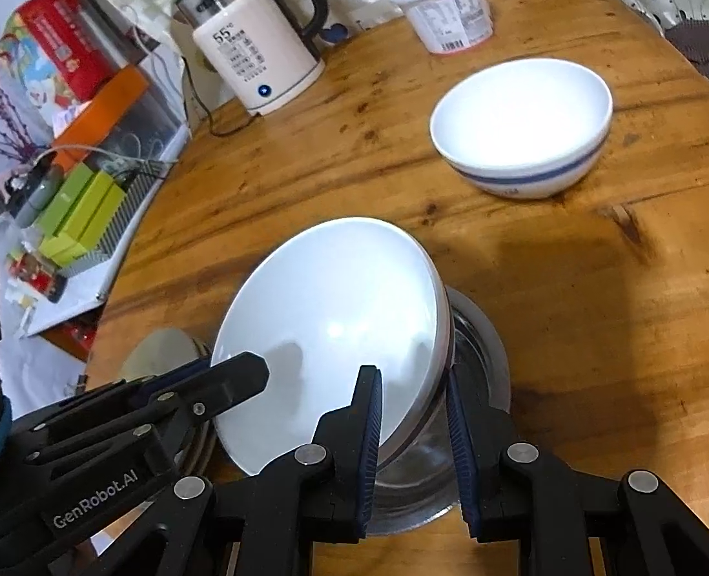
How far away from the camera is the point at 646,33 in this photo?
0.851ft

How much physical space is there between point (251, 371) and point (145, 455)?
0.069m

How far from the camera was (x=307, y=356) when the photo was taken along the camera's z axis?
18.5 cm

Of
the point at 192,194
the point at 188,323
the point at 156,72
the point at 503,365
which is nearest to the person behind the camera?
the point at 503,365

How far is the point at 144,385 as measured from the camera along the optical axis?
164 mm

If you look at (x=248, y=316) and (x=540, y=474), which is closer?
(x=540, y=474)

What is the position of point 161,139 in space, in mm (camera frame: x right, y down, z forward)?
(-459, -335, 799)

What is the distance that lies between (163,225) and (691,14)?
103.5 cm

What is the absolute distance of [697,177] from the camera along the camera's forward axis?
174 mm

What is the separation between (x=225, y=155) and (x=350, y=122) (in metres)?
0.237

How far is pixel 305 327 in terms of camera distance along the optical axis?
0.616 feet

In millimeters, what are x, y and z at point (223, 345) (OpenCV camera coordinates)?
(-63, 27, 181)

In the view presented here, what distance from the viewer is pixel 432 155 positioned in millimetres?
309

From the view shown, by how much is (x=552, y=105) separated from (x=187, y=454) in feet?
1.123

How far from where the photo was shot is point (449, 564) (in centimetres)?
15.3

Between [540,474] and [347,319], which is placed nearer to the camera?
[540,474]

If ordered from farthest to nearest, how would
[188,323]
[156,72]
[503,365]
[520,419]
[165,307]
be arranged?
[156,72]
[165,307]
[188,323]
[520,419]
[503,365]

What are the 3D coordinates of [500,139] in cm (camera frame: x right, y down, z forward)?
(9.6, -9.9, 23.9)

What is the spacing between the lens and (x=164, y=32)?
54.8cm

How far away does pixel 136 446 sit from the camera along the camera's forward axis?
3.90 inches

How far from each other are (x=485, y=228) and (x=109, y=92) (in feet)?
2.661

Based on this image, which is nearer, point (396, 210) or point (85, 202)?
point (396, 210)

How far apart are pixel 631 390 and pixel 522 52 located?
35.1 centimetres
